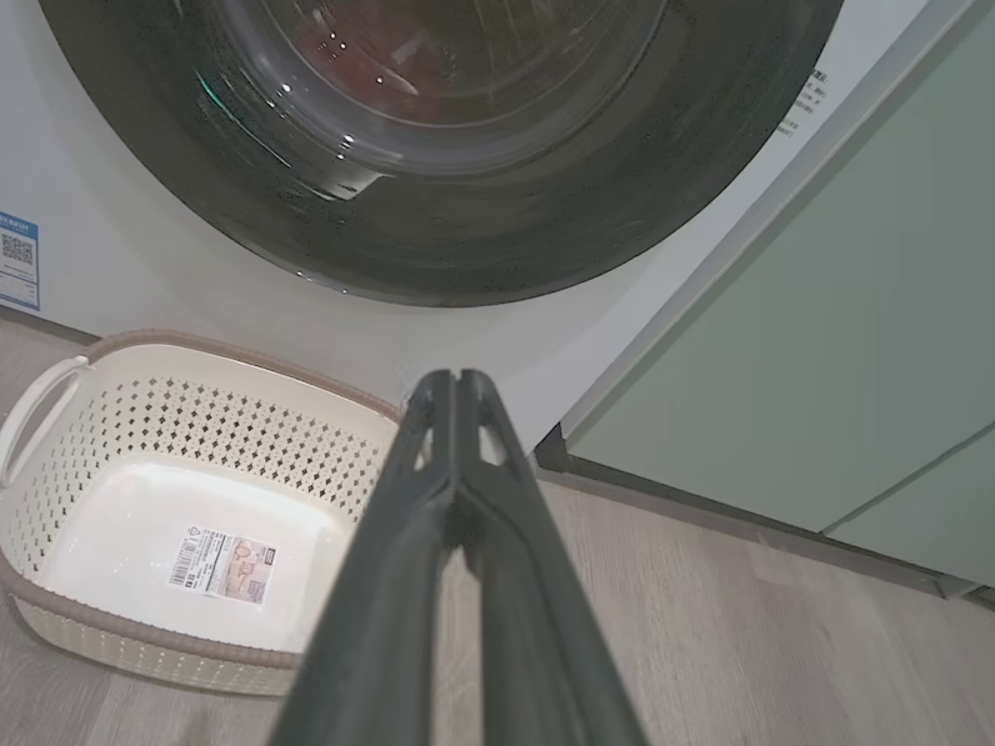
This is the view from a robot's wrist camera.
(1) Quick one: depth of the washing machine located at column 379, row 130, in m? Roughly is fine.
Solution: ~0.48 m
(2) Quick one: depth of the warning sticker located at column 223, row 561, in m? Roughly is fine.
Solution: ~0.55 m
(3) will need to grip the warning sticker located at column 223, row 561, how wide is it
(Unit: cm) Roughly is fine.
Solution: ~5 cm
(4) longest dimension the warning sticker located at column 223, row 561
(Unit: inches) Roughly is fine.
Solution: ~3 in
